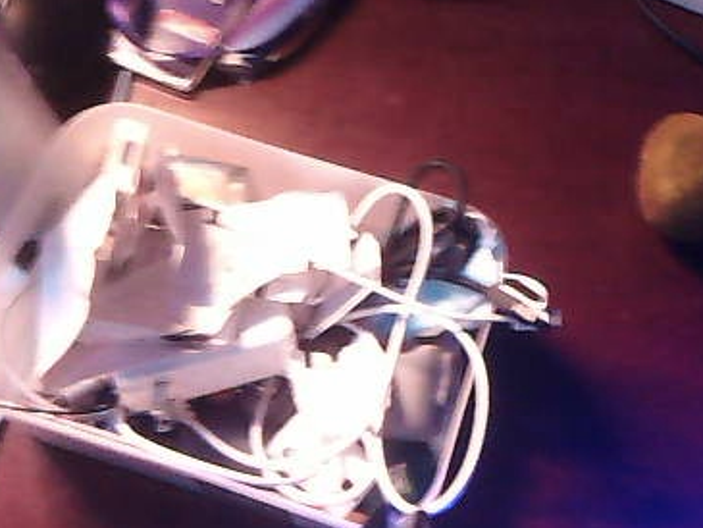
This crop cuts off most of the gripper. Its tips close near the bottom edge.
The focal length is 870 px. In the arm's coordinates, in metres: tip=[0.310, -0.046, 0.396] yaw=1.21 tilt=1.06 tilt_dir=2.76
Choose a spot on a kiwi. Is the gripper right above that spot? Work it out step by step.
Kiwi: at (684, 176)
Spot straight below the gripper: below the picture
Offset right in the picture ≈ 0.126 m
Offset up in the picture ≈ 0.230 m
Picture right, in the arm's axes = (cos(yaw), sin(yaw)) = (cos(1.21), sin(1.21)) = (0.353, 0.936)
Picture up, in the arm's axes = (-sin(yaw), cos(yaw)) = (-0.936, 0.353)
Move = offset right · picture right + offset up · picture up = 0.126 · (0.353, 0.936) + 0.230 · (-0.936, 0.353) = (-0.171, 0.199) m
Goal = tip + move = (0.310, -0.046) + (-0.171, 0.199) = (0.139, 0.153) m
Length of the move = √((-0.171)² + 0.199²) = 0.262 m
Lined up (within 0.02 m)? 0.262 ≥ 0.02, so no
